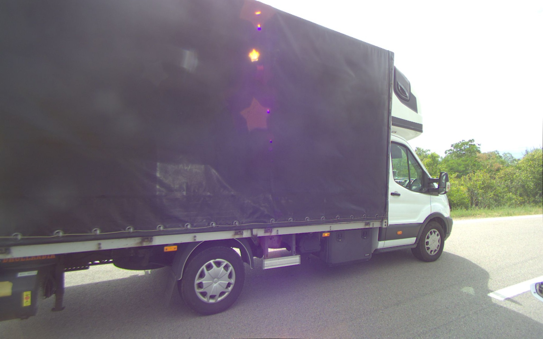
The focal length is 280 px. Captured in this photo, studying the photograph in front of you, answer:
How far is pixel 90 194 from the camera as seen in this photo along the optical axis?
2.17m

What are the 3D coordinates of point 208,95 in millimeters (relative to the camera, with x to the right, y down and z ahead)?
(-612, -693, 2632)

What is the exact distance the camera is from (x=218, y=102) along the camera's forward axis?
2.73 m

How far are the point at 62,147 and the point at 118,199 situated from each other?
0.54 m

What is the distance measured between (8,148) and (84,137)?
0.44 metres

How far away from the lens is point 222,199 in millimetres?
2674

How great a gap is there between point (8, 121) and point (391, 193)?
442 centimetres

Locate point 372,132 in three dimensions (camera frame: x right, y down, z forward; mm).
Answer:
(1474, -556, 4174)

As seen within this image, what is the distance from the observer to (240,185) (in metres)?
2.83

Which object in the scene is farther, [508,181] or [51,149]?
[508,181]

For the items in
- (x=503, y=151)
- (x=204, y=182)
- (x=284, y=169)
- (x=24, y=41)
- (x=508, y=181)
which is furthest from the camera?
(x=503, y=151)

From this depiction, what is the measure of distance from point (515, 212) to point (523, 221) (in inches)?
91.1

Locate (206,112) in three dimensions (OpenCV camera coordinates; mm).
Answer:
(-642, -535, 2643)

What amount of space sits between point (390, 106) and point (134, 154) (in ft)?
11.9

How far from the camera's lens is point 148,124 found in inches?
93.3

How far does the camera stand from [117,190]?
2.22 meters

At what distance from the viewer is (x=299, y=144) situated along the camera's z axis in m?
3.21

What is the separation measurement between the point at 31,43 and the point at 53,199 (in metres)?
1.07

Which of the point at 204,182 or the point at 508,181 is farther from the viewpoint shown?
the point at 508,181

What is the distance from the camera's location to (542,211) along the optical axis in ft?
37.5

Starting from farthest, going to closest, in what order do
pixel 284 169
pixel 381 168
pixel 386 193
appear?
pixel 381 168 → pixel 386 193 → pixel 284 169

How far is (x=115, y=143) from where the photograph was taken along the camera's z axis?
88.2 inches

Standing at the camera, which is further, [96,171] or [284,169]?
[284,169]
